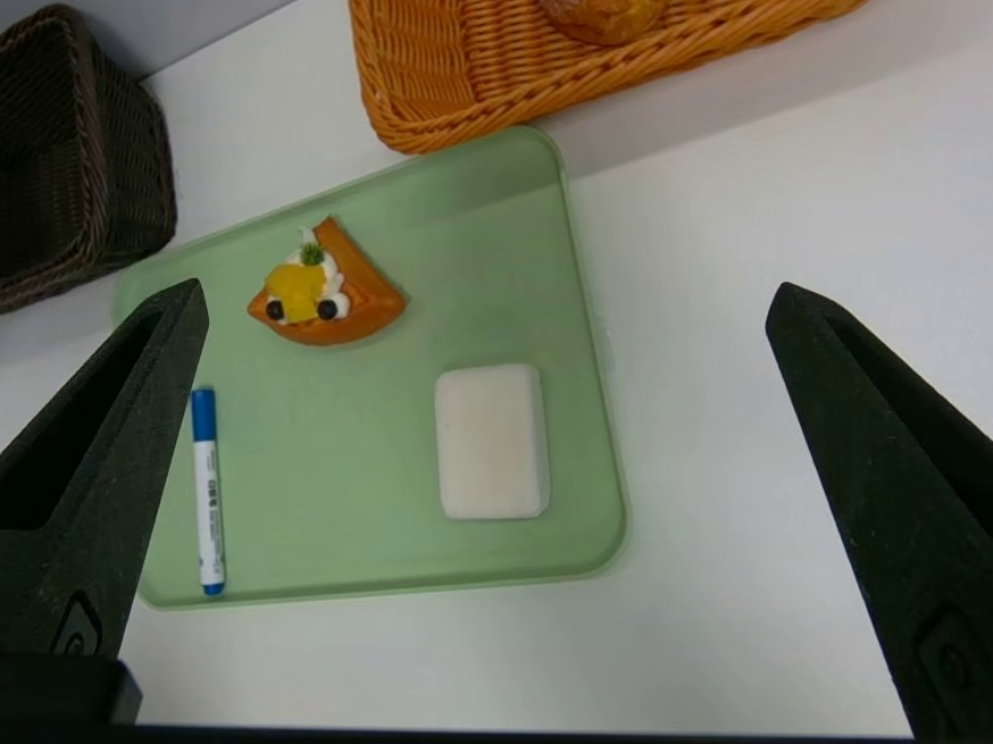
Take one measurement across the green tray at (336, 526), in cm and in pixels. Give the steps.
True size: about 27.2 cm
Opposite edges: (347, 184), (386, 591)
Size in the image = sqrt((386 - 347)^2 + (591 - 184)^2) = 409 px
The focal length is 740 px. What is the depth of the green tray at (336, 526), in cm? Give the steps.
Depth = focal length * true size / size in the image = 740 * 27.2 / 409 = 49.2 cm
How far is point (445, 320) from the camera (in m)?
0.465
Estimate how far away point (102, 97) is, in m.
0.516
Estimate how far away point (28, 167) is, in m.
0.671
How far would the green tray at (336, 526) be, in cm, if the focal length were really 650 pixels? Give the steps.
Depth = focal length * true size / size in the image = 650 * 27.2 / 409 = 43.2 cm
